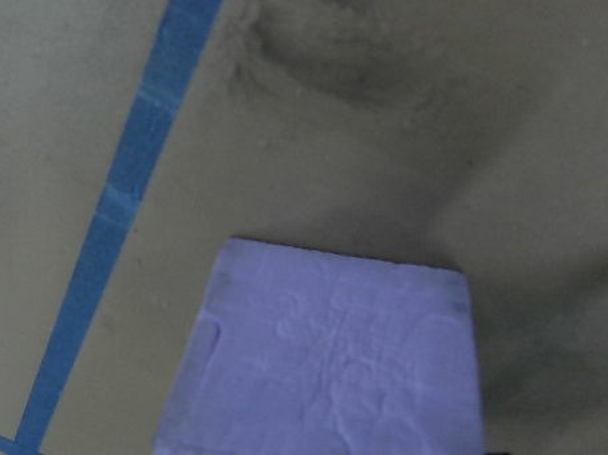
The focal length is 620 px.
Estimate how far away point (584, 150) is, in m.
0.12
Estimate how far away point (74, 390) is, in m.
0.21
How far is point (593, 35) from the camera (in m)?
0.11
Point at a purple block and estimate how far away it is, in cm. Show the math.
Position in the image: (330, 390)
Edge pixels: (168, 400), (480, 400)
Apparent size = 480 - 168 = 312 px
True size ≈ 5.8 cm
Depth = focal length · true size / apparent size = 620 · 5.8 / 312 = 11.5 cm
